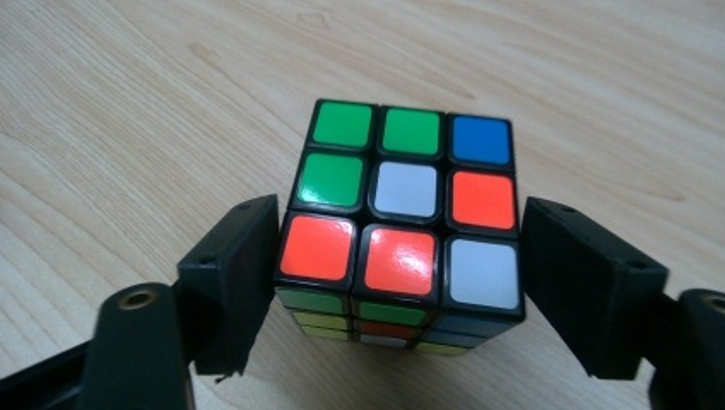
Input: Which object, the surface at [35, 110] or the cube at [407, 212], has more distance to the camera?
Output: surface at [35, 110]
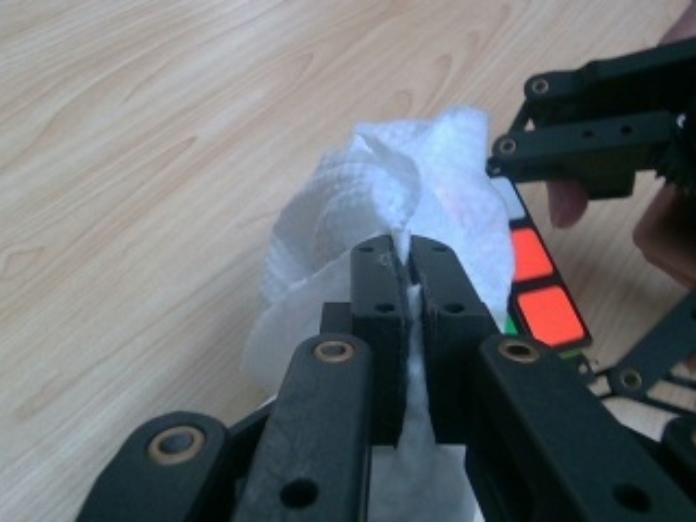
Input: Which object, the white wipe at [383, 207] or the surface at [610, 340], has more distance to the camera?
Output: surface at [610, 340]
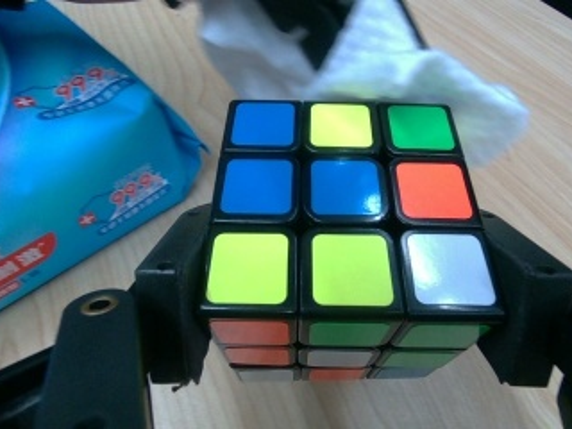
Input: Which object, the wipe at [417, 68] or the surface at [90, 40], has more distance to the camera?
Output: surface at [90, 40]
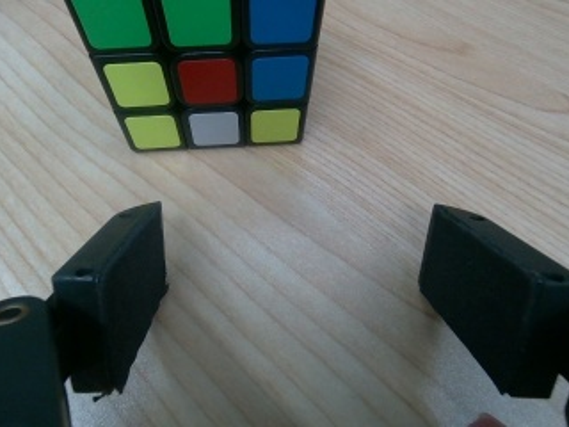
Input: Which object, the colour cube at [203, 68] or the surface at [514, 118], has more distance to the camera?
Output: surface at [514, 118]
